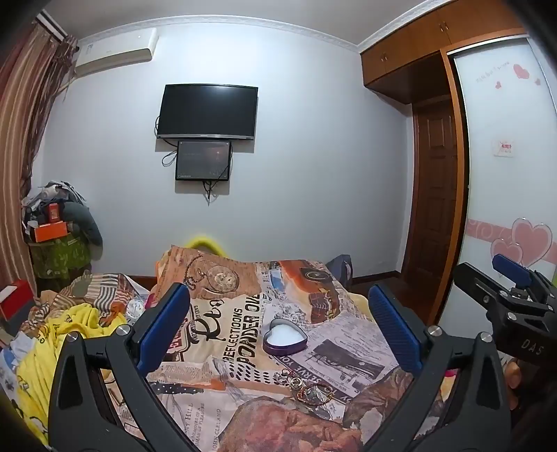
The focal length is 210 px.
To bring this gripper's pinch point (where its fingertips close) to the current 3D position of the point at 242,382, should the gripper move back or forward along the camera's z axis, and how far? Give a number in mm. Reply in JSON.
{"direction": "forward", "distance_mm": 166}

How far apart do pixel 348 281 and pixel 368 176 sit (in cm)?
99.8

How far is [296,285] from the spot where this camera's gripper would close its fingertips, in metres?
0.761

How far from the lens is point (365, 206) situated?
1934 mm

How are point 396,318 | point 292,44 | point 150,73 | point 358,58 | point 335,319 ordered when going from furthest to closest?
1. point 358,58
2. point 292,44
3. point 150,73
4. point 335,319
5. point 396,318

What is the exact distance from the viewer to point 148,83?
1.198 metres

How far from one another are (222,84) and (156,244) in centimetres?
133.0

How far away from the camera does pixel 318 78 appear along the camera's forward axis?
1.582 m

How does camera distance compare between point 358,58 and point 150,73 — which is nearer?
point 150,73

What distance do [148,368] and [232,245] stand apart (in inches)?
63.70

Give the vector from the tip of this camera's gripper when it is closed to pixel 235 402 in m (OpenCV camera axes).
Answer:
(-0.067, 0.242, 0.111)

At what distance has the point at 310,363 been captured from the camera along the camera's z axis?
383 millimetres

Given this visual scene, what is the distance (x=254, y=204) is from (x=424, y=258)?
1.773 metres

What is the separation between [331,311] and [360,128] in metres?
1.754

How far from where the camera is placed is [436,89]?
1299 mm

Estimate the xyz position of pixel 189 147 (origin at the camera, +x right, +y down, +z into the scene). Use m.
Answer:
(-0.627, -0.543, 1.350)

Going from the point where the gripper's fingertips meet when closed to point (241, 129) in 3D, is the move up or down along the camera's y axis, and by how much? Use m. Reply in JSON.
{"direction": "up", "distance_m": 0.726}

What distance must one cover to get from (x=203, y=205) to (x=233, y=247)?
39.6cm

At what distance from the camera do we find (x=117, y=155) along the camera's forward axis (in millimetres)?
1243

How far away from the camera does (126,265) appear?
4.613ft

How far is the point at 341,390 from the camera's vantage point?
0.965 ft

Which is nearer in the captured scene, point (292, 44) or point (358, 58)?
point (292, 44)

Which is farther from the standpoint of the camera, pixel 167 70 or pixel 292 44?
pixel 292 44

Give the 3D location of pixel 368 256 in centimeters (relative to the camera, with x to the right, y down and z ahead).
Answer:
(92.5, 33.3, 206.3)

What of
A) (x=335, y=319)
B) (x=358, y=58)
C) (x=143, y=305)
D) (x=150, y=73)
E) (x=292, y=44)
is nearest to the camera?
(x=335, y=319)

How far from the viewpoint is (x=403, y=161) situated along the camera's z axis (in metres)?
2.001

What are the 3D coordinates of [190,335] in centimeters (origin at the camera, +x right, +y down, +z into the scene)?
(-20.4, 25.9, 41.9)
